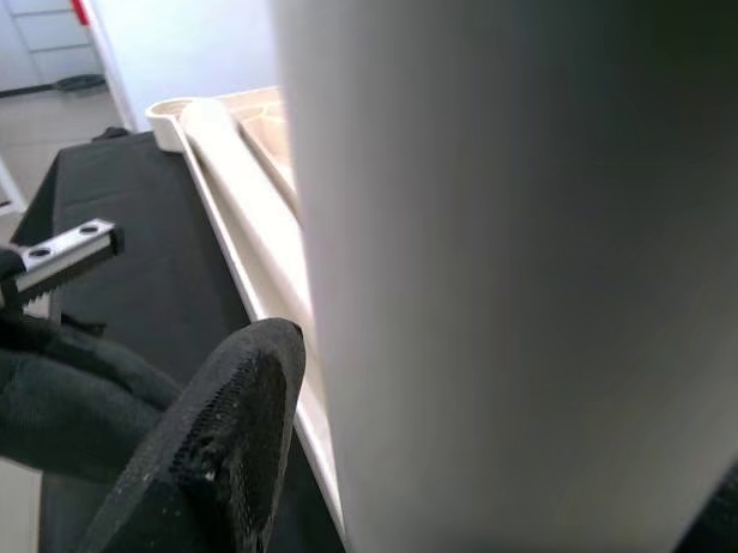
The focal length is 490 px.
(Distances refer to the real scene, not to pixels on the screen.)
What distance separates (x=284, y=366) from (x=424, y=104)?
5.5cm

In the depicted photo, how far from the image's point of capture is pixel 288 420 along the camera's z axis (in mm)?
84

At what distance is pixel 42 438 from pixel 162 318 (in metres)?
0.174

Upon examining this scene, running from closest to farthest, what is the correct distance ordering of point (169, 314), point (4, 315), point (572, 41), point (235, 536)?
point (572, 41)
point (235, 536)
point (4, 315)
point (169, 314)

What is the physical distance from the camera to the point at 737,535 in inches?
2.31

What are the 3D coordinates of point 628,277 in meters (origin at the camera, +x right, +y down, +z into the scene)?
(0.026, 0.000, 0.049)

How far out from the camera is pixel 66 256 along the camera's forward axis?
0.558 ft

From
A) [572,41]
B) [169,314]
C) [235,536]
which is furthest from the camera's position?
[169,314]

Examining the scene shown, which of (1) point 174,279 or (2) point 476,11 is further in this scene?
(1) point 174,279

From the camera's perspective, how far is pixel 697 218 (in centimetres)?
4.6

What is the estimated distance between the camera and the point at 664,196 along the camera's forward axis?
4.5 centimetres

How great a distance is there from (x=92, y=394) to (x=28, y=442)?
0.061 ft

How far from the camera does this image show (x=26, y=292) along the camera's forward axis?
0.518 feet

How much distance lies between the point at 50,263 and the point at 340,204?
5.93 inches

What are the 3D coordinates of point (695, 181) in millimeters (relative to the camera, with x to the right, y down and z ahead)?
(30, -9, 44)

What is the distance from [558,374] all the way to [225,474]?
43 millimetres

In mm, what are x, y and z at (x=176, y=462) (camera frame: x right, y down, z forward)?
(-24, 23, 60)

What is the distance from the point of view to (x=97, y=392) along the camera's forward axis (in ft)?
0.446

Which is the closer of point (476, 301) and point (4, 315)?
point (476, 301)

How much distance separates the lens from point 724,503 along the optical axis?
0.063 m

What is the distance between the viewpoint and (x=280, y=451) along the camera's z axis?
0.080m

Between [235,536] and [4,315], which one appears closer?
[235,536]

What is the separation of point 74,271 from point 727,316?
0.189 metres
